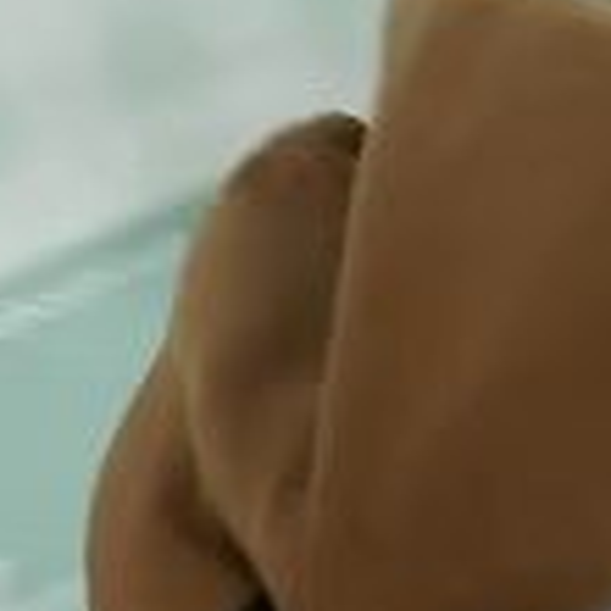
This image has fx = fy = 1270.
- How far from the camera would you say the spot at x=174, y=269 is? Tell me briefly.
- Somewhere near 53.8 cm.
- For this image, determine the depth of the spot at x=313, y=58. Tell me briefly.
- About 52.9 cm from the camera.
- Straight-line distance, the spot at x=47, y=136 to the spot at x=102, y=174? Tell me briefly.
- Just about 2.9 cm.
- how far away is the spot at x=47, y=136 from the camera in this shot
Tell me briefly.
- About 54.3 cm.
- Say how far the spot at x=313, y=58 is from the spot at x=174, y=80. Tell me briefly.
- Just about 5.9 cm.
